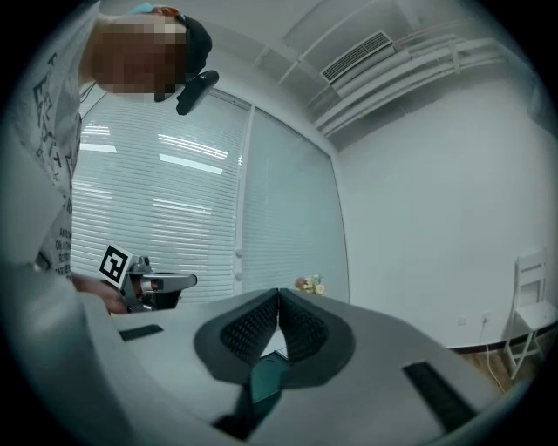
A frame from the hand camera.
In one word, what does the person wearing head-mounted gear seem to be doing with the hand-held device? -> Demonstrating
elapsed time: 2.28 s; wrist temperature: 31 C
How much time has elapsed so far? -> 2.28 s
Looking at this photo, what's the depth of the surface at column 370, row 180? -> 1.338 m
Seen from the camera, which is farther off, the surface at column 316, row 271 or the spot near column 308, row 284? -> the surface at column 316, row 271
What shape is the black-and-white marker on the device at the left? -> Square
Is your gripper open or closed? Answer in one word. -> Closed
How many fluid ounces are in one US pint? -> There are 16 US fluid ounces in one US pint.
